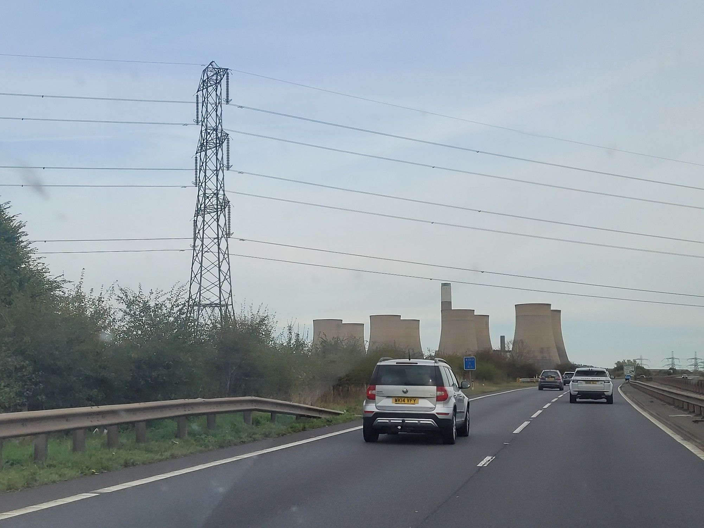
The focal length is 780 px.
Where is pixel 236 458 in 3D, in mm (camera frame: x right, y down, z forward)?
(-1874, 3170, 12749)

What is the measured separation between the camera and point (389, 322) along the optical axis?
262ft

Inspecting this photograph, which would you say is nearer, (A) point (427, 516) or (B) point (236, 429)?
(A) point (427, 516)

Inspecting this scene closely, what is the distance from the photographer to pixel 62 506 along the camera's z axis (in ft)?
27.9

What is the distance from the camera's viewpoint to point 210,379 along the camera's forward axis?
24.2 m

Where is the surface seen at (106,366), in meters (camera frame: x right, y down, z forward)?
(-6.15, 2.56, 19.65)

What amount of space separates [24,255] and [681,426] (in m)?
24.2

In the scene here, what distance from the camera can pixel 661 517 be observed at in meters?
8.50

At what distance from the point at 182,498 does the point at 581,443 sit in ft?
34.1

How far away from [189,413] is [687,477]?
8.71 metres

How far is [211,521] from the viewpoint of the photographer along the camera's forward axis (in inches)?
312

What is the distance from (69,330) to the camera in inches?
741

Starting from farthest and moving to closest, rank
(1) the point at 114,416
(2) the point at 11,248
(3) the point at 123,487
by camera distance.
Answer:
(2) the point at 11,248
(1) the point at 114,416
(3) the point at 123,487

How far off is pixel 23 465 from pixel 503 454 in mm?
8171

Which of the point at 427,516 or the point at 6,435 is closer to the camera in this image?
the point at 427,516

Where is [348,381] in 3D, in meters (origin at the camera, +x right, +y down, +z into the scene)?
(-0.17, 6.26, 41.56)

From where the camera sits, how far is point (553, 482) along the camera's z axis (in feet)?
36.0

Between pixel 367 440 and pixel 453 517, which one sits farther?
pixel 367 440

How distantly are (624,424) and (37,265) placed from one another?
73.2 ft

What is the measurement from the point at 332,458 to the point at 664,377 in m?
72.0

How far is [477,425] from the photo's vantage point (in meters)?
22.0

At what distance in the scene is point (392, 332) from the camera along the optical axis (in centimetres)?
7975

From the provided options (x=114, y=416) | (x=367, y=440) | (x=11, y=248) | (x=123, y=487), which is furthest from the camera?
(x=11, y=248)
